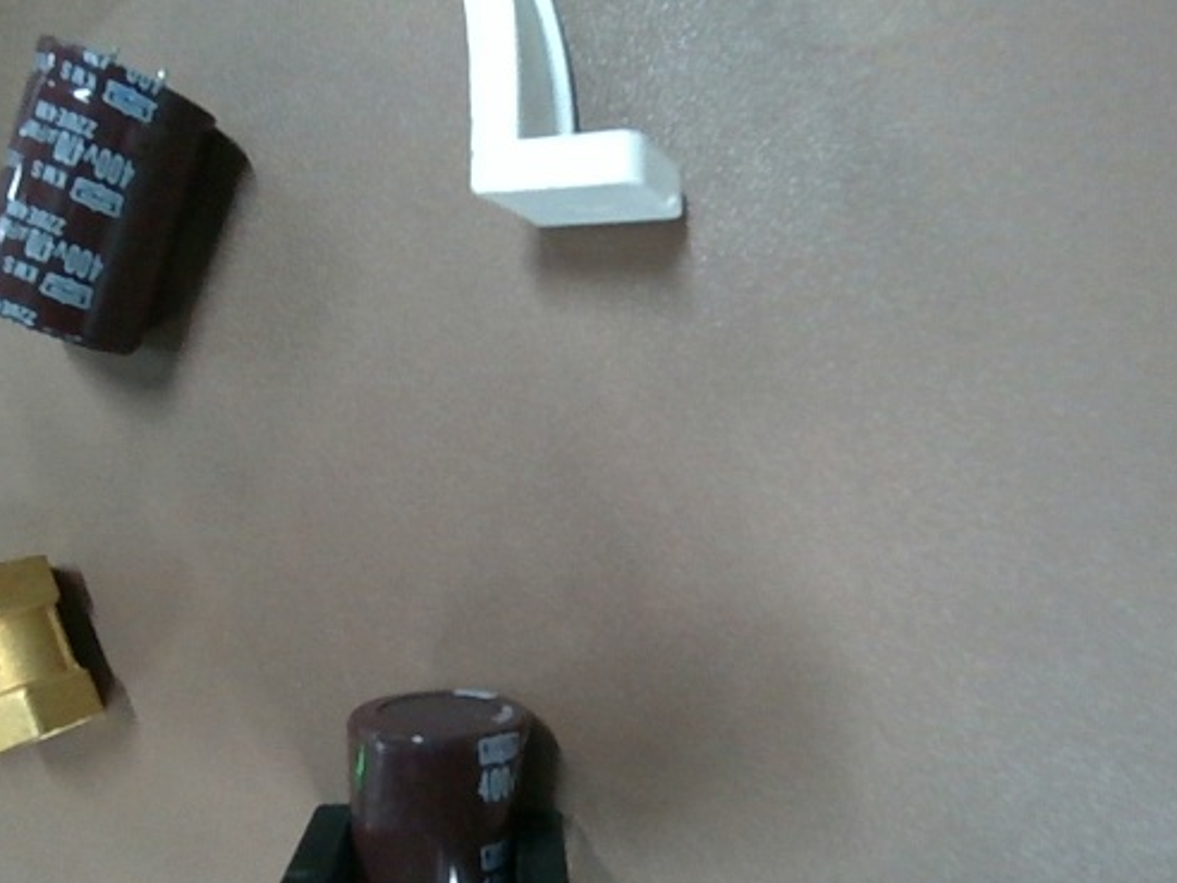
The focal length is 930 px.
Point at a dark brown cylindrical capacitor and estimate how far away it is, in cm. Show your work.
Location: (106, 144)
Edge pixels: (44, 331), (130, 70)
Apparent size = √((130 − 44)² + (331 − 70)²) = 275 px
True size ≈ 4.5 cm
Distance = focal length × true size ÷ apparent size = 930 × 4.5 ÷ 275 = 15.2 cm
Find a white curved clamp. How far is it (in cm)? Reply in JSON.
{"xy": [537, 168], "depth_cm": 13.0}
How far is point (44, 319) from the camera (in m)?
0.157
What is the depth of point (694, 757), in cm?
15.4
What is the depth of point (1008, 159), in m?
0.134
